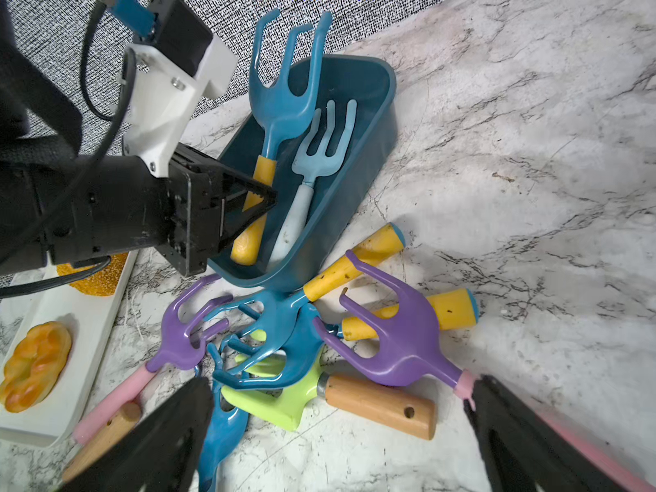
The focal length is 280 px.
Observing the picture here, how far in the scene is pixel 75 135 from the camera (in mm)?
139

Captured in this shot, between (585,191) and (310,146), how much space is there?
277 millimetres

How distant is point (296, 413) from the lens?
0.224 m

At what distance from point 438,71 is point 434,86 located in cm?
2.2

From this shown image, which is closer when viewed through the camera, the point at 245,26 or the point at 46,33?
the point at 245,26

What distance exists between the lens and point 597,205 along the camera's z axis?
20.0cm

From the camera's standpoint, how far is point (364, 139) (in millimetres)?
245

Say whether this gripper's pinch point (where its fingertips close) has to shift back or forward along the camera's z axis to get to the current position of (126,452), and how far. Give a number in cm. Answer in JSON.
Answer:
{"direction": "back", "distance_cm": 2.9}

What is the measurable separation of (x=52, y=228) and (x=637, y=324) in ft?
1.106

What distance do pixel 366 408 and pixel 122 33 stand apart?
0.575 meters

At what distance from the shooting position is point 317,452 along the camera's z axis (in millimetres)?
223

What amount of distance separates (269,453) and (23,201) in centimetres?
22.9

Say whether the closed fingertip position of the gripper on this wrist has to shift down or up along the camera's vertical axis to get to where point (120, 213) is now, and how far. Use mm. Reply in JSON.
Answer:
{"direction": "up", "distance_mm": 66}

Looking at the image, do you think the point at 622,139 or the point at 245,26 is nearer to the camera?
the point at 622,139

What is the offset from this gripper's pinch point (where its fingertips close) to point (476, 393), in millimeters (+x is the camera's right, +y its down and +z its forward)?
(48, 1, 1)

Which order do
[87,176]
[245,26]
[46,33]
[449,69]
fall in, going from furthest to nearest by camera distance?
[46,33] → [245,26] → [449,69] → [87,176]

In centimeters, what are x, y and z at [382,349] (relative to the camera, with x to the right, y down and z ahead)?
(4.1, 7.1, 20.6)

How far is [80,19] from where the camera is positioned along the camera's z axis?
1.358 ft

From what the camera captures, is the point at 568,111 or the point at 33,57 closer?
the point at 568,111

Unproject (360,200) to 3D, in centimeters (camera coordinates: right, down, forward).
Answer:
(3.5, -4.5, 28.6)

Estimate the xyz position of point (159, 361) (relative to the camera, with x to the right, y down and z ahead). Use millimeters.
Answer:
(-181, 116, 310)

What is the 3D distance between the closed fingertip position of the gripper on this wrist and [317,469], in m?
0.166

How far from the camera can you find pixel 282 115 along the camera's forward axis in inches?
10.51

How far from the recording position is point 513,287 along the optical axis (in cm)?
20.4

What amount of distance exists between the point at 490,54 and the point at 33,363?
0.673 metres

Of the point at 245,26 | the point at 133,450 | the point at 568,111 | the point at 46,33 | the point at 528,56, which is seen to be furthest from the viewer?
the point at 46,33

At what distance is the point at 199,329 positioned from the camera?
0.325 metres
